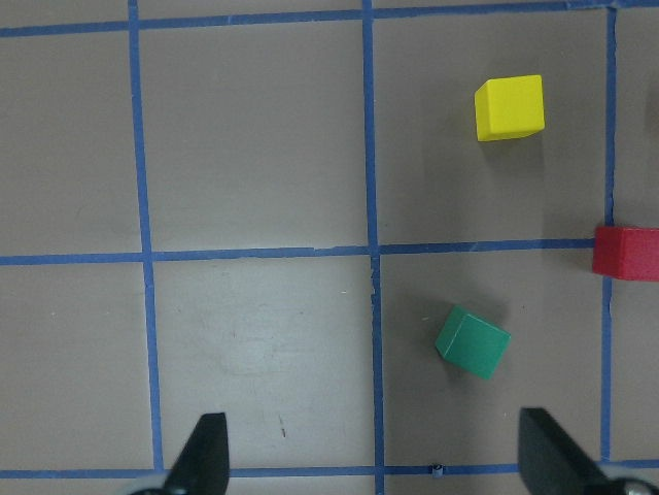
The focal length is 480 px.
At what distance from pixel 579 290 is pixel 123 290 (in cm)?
48.0

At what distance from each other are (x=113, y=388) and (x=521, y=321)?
0.44 meters

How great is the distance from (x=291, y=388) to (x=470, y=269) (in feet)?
0.74

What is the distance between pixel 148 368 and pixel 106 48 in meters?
0.34

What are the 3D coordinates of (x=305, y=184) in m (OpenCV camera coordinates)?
(-0.028, -0.068, 0.496)

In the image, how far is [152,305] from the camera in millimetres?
510

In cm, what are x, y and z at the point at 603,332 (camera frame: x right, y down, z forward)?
(28.4, 8.7, 49.9)

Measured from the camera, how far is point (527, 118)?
1.433 ft

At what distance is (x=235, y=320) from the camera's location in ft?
1.67

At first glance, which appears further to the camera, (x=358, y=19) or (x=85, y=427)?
(x=85, y=427)

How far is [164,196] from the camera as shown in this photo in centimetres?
50.1

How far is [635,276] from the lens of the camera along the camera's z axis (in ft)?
1.46

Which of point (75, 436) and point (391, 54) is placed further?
point (75, 436)

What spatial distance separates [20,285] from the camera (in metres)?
0.51

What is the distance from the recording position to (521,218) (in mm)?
492

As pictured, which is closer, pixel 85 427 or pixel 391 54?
pixel 391 54

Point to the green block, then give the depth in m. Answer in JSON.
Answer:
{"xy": [472, 341], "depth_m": 0.452}

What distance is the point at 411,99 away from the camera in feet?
1.60
